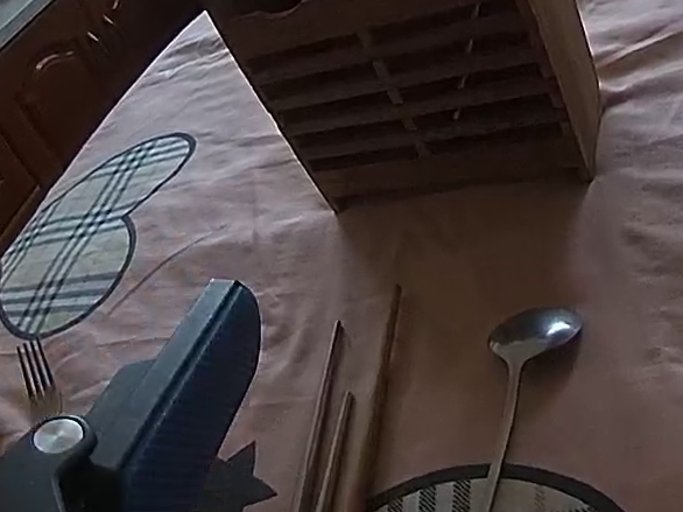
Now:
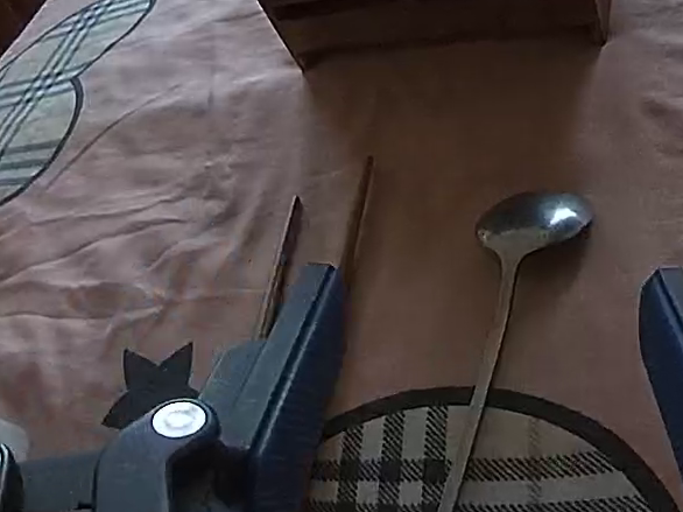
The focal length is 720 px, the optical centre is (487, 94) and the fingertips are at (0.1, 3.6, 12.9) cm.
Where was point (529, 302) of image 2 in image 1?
[532, 397]
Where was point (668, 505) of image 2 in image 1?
out of view
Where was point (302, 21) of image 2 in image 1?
[334, 172]
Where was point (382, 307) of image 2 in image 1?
[415, 406]
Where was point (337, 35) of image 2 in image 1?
[364, 183]
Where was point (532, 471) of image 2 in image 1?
out of view
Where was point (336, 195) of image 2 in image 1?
[371, 319]
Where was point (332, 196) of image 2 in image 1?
[368, 320]
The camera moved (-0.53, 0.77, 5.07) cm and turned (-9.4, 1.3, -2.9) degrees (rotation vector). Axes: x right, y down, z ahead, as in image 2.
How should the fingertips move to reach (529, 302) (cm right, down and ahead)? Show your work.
Same point in image 1: (532, 397)
Lens distortion: too large to triangulate
Depth by eye ≈ 18.5 cm
Right of the camera ≈ 1.1 cm
Down from the camera ≈ 5.5 cm
From the fingertips = (right, down, depth) - fingertips = (1.1, 5.5, 18.5) - (0.1, 3.6, 12.9) = (1.0, 1.9, 5.6) cm
Would the fingertips close on that exact spot? no
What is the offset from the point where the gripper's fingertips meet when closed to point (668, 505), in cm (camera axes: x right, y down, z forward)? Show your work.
Same point in image 1: out of view, so can't triangulate
Depth by eye ≈ 13.5 cm
Right of the camera ≈ 3.9 cm
Down from the camera ≈ 9.0 cm
From the fingertips = (right, down, depth) - fingertips = (3.9, 9.0, 13.5) - (0.1, 3.6, 12.9) = (3.8, 5.4, 0.6) cm
Would the fingertips close on that exact spot? no
